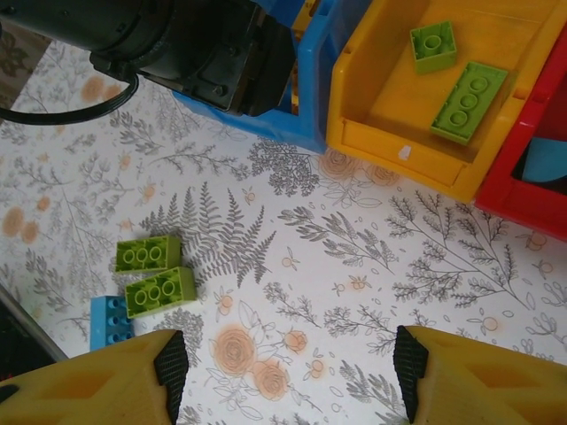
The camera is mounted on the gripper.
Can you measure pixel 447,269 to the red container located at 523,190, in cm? 7.7 cm
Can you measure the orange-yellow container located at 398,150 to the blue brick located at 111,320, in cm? 29.3 cm
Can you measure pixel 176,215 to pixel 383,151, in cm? 21.6 cm
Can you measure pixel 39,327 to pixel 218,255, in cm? 24.4 cm
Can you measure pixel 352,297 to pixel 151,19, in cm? 23.0 cm
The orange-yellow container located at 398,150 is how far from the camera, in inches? 10.0 in
